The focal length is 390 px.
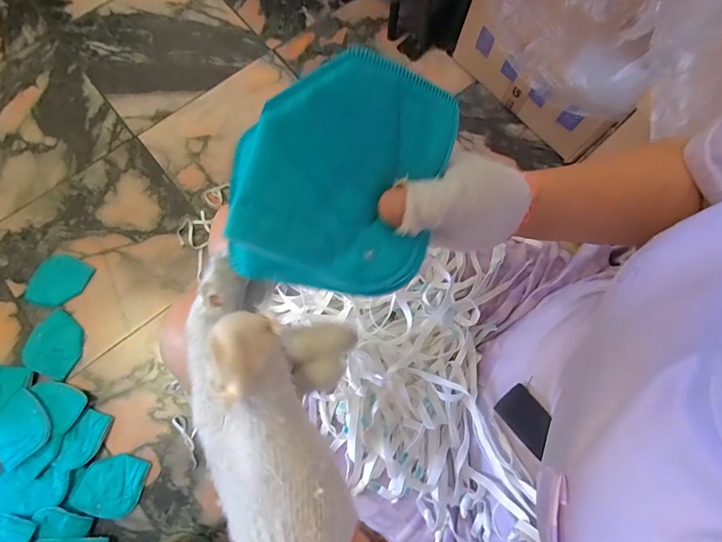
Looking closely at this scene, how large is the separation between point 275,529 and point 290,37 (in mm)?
1113

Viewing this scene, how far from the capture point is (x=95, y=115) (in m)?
0.929

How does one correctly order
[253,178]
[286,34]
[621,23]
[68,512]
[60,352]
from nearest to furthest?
[253,178] < [621,23] < [68,512] < [60,352] < [286,34]

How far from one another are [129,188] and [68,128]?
0.226 metres

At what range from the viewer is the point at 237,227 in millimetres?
158

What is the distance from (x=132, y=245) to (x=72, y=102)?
41.2cm

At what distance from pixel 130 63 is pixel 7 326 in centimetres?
66.9

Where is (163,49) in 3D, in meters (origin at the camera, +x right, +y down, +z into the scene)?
(-0.501, -0.560, 0.985)

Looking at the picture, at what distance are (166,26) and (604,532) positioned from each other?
4.180 ft

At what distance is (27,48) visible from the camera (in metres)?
0.974

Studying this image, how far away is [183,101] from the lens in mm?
947

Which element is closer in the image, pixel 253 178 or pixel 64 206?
pixel 253 178

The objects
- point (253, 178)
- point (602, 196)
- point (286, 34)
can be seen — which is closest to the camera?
point (253, 178)

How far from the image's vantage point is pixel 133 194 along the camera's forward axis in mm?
882

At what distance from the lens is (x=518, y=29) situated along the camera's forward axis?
2.444 feet

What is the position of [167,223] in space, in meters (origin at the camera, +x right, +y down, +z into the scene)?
(-0.432, -0.105, 0.864)

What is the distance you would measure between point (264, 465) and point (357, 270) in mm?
94

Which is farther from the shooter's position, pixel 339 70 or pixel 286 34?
pixel 286 34

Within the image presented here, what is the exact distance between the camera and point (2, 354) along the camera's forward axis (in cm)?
77.5

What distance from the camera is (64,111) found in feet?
3.061

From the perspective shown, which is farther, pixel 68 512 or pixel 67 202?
pixel 67 202

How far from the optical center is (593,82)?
65.9 cm

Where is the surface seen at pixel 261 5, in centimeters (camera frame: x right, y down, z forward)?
(-26.1, -69.8, 102.1)
